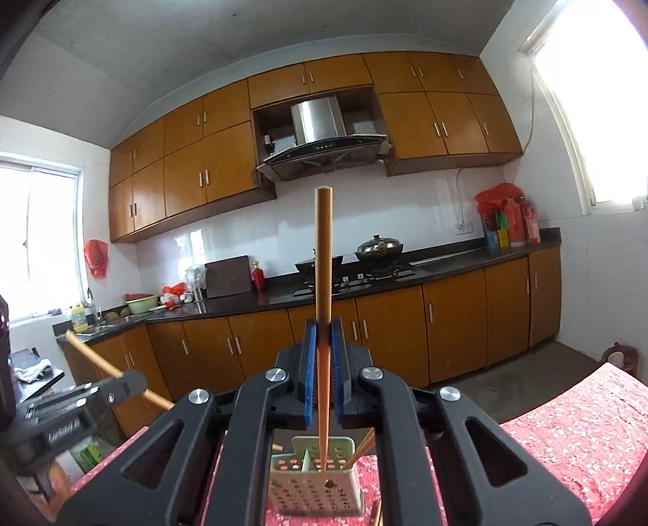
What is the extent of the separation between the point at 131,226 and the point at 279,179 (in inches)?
54.45

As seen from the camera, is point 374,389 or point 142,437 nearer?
point 142,437

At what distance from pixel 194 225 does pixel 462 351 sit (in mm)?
2339

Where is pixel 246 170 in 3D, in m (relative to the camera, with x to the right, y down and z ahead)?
(-0.528, -0.628, 1.567)

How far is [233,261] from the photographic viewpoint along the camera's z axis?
1953 millimetres

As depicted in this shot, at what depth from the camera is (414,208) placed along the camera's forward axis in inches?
72.82

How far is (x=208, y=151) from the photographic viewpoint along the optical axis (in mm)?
1582

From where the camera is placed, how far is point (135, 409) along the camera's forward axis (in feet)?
3.646

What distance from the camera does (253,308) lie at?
1.404 m

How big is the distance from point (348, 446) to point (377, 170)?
1.922 meters

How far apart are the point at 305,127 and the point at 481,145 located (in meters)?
1.289

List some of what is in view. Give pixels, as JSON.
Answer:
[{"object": "pale holder", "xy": [316, 490]}]

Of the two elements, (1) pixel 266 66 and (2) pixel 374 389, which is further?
(1) pixel 266 66

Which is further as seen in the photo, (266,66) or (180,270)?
(180,270)

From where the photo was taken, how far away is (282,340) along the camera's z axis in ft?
4.592

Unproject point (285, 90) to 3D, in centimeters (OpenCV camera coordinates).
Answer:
(-28.1, -126.8, 150.4)

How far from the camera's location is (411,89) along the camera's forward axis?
1.424 metres

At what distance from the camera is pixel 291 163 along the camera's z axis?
156.8 cm
